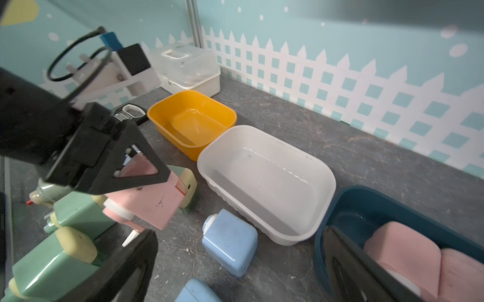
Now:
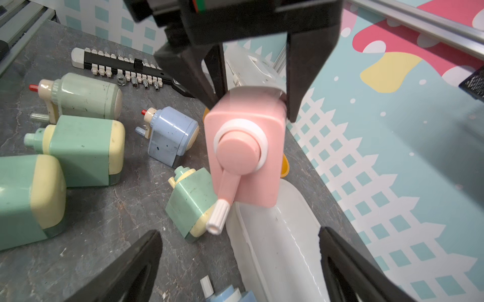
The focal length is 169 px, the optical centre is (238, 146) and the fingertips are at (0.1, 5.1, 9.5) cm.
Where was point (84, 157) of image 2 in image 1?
[83, 214]
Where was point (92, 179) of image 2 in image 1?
[103, 223]
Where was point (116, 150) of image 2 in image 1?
[98, 197]
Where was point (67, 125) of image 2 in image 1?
[60, 205]
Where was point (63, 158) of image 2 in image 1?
[72, 223]
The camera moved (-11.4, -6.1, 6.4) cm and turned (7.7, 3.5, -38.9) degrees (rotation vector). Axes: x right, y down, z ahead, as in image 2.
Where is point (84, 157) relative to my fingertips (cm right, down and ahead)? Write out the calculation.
Match in image 1: (83, 214)
Lens distortion: small, but non-square pixels can throw off triangulation
Depth: about 19.0 cm
Right of the camera = (x - centre x) * depth / focal length = (84 - 238) * 19.0 / 169 = -17.3 cm
Down from the camera = (y - centre y) * depth / focal length = (157 - 146) * 19.0 / 169 = 1.2 cm
From the fingertips = (right, down, depth) - fingertips = (-17.3, 1.2, 19.0) - (0.1, 5.1, 9.5) = (-17.4, -3.9, 9.5) cm
Between the fingers? no
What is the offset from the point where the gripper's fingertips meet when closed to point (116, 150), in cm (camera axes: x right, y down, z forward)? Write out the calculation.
Match in image 1: (98, 197)
Lens distortion: small, but non-square pixels can throw off triangulation
Depth: about 20.4 cm
Right of the camera = (x - centre x) * depth / focal length = (116 - 238) * 20.4 / 169 = -14.7 cm
Down from the camera = (y - centre y) * depth / focal length = (150 - 146) * 20.4 / 169 = 0.5 cm
From the fingertips = (right, down, depth) - fingertips = (-14.7, 0.5, 20.4) - (0.1, 5.1, 9.5) = (-14.8, -4.6, 10.9) cm
Between the fingers? no
